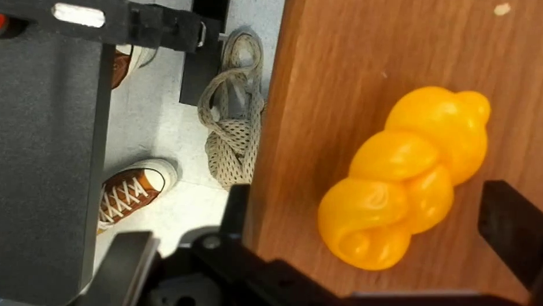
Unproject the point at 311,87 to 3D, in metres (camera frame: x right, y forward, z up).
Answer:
(0.016, 0.168, 0.026)

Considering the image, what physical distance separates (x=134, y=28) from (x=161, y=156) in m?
0.880

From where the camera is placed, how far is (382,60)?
16.3 cm

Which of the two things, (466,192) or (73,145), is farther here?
(73,145)

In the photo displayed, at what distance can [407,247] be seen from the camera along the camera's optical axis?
0.537ft

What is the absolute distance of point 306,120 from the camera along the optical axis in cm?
17.1

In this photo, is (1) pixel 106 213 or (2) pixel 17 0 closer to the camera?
(2) pixel 17 0

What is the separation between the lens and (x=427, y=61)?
16.1 cm

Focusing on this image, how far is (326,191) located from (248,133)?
689 mm

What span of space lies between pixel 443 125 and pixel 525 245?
0.047m

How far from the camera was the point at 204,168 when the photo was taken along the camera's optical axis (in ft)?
3.336

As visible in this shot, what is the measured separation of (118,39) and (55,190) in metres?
0.106

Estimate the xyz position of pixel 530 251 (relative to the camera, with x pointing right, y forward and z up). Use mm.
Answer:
(79, 125, -30)

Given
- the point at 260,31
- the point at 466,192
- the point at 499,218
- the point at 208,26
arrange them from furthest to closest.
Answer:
the point at 260,31 → the point at 208,26 → the point at 466,192 → the point at 499,218

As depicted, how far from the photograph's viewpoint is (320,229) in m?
0.168

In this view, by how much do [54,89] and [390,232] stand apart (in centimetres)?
17.2

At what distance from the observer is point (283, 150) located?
0.175 m

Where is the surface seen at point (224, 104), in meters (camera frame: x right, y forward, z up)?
(-0.098, 0.902, 0.101)

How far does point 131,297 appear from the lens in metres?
0.093

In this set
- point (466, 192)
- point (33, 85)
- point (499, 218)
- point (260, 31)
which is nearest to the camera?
point (499, 218)

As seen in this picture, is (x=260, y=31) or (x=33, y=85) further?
(x=260, y=31)

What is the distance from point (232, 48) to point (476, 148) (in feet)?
2.635

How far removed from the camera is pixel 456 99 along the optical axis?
5.93 inches
